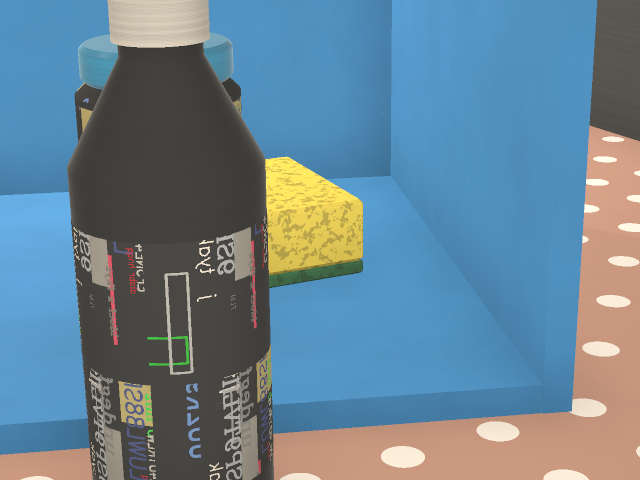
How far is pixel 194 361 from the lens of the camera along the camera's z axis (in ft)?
1.203

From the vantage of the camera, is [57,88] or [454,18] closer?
[454,18]

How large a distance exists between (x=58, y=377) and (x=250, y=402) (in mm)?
121

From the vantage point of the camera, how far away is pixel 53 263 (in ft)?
1.969

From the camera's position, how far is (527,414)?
466 mm

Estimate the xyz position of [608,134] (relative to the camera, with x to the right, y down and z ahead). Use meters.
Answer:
(0.213, -0.078, 0.889)

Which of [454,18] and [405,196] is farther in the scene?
[405,196]

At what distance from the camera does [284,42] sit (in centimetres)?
70.9

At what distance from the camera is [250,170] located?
363 millimetres

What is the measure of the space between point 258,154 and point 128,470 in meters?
0.108

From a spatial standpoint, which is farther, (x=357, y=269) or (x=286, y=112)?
(x=286, y=112)

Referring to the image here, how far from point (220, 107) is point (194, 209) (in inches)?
1.30

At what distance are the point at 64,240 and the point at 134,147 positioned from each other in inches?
11.65

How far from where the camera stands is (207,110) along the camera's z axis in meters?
0.357

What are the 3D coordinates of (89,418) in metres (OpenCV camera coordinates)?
(-0.075, 0.058, 0.392)

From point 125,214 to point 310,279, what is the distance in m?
0.227

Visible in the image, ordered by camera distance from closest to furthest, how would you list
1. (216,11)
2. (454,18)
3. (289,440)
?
(289,440) < (454,18) < (216,11)

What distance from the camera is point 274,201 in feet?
1.869

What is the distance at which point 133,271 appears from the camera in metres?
0.357

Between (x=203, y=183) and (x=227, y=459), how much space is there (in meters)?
0.092

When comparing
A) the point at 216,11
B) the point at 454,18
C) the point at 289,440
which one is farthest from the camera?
the point at 216,11

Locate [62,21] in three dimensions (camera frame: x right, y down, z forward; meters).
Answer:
(-0.147, -0.125, 0.688)

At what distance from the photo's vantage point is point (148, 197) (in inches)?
13.73
